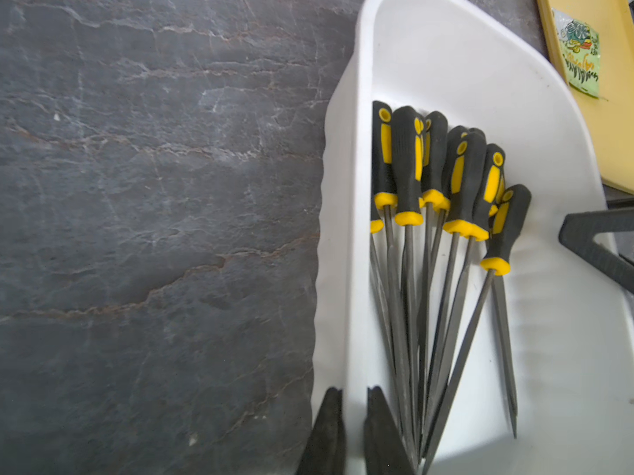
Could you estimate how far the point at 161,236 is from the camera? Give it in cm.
about 13.0 centimetres
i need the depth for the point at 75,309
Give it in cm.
about 11.6 centimetres
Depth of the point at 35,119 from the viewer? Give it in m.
about 0.123 metres
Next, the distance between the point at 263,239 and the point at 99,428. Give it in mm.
about 84 millimetres
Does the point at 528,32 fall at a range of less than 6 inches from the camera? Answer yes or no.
no
